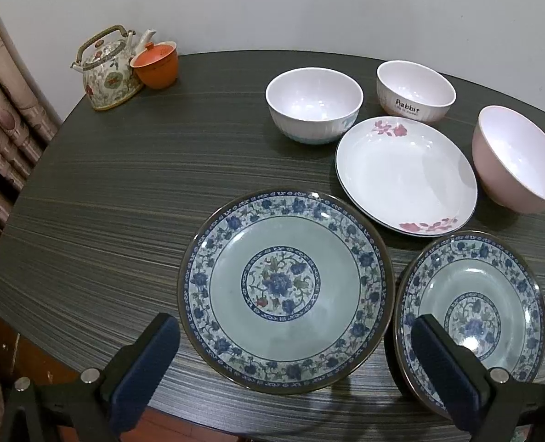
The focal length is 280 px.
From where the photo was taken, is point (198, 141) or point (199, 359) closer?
point (199, 359)

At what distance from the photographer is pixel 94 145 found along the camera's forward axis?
15.17 inches

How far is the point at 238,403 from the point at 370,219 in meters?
0.215

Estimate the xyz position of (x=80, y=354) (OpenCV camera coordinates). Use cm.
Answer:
(-21.1, 14.0, 23.0)

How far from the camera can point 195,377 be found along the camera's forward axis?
217 mm

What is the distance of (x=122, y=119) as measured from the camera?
40.8cm

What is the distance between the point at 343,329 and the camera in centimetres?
22.1

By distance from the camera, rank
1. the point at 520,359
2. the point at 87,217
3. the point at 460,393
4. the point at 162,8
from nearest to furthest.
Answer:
1. the point at 460,393
2. the point at 520,359
3. the point at 87,217
4. the point at 162,8

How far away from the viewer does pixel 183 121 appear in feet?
1.252

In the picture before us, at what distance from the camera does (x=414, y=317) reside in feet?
0.710

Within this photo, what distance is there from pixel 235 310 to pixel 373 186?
0.187m

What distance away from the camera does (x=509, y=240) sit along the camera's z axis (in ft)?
0.811

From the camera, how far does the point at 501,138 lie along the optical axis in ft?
0.892

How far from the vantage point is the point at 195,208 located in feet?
0.996

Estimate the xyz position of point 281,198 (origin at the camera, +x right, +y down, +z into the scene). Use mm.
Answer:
(9, -22, 278)

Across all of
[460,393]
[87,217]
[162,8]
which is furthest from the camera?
[162,8]

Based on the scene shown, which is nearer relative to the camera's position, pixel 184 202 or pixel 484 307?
pixel 484 307

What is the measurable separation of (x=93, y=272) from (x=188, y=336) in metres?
0.153

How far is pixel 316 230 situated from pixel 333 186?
6.2 centimetres

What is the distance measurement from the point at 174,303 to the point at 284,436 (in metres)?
0.157

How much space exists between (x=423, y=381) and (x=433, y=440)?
0.215 ft

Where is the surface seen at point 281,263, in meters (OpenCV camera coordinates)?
(0.008, 0.039, 0.258)

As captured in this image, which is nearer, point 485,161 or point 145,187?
point 485,161
